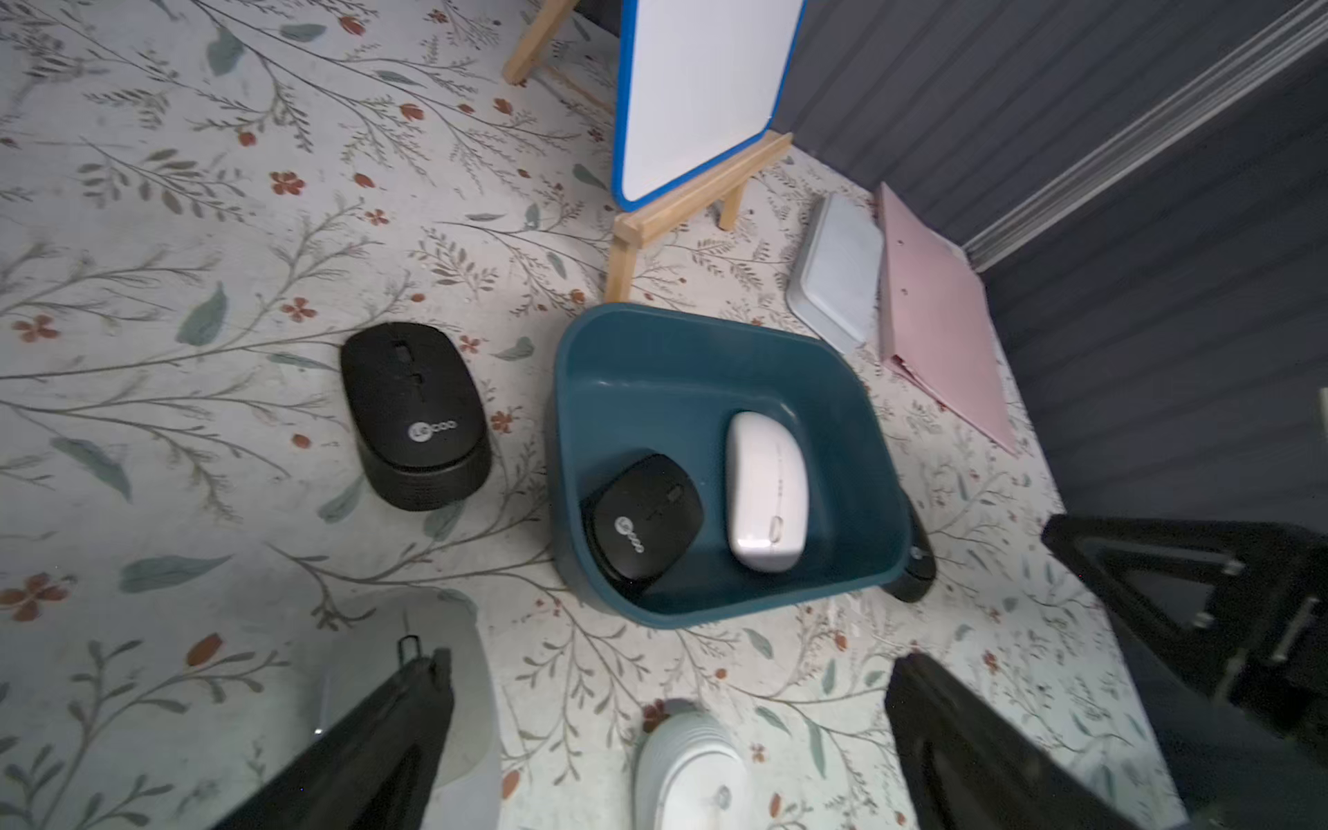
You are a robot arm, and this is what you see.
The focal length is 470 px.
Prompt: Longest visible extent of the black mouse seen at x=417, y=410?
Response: Looks like 3.8in.

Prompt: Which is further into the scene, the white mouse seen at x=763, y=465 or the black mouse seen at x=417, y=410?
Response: The white mouse, I'd say.

